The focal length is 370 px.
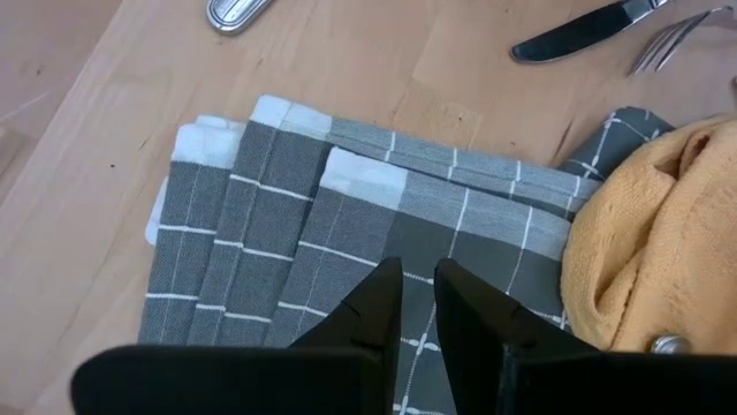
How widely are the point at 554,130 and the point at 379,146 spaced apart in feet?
0.355

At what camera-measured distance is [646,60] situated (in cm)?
23.4

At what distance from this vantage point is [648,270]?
0.184 m

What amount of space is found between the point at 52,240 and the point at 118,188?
35mm

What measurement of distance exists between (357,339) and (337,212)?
12.5 centimetres

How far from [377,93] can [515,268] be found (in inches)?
4.53

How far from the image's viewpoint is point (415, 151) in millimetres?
194

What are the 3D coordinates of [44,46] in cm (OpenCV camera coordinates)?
(-14.8, -7.5, 16.7)

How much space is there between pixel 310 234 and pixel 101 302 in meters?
0.098

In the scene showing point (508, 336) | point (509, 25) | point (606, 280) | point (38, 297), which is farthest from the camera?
point (509, 25)

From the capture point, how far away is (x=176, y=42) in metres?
0.179

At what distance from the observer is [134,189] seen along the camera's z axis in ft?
0.563

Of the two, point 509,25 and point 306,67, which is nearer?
point 306,67

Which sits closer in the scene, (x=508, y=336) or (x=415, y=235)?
(x=508, y=336)

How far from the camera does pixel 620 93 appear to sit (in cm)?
22.9

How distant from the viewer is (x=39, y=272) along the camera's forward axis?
0.162 meters

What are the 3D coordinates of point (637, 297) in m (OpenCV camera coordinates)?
(0.130, 0.042, 0.180)

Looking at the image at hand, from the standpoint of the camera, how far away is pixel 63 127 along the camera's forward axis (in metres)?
0.167

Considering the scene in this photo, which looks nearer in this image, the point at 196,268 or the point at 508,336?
the point at 508,336

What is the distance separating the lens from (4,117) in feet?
0.534

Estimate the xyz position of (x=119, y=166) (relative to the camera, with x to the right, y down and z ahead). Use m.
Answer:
(-0.117, -0.021, 0.171)

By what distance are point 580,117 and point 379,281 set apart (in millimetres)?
198

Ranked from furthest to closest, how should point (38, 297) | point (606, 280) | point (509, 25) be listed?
point (509, 25) → point (606, 280) → point (38, 297)
